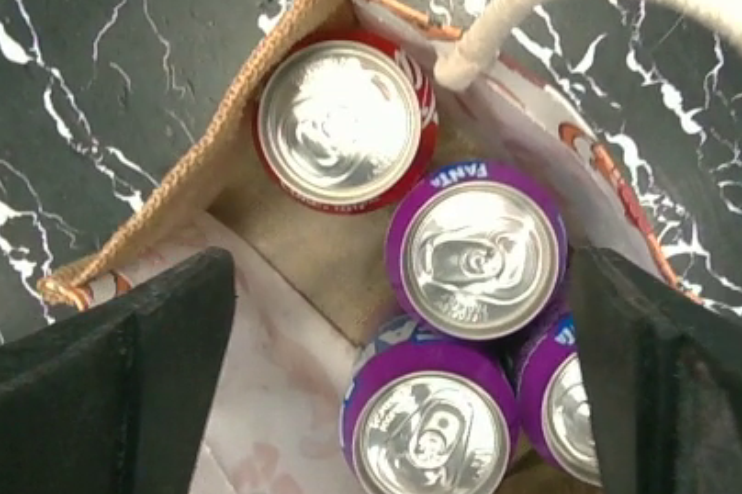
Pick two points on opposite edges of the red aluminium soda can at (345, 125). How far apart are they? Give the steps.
True span ~ 6.1 cm
Edge pixels: (283, 188), (412, 59)
Apparent span = sqrt((412 - 283)**2 + (188 - 59)**2) = 182 px
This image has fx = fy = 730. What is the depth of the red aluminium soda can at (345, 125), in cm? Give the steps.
Distance from the camera = focal length * true span / apparent span = 730 * 6.1 / 182 = 24.5 cm
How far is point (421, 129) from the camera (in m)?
0.242
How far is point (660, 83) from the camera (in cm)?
35.5
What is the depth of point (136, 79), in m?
0.347
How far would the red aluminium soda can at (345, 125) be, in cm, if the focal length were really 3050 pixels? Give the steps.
Distance from the camera = focal length * true span / apparent span = 3050 * 6.1 / 182 = 102.2 cm
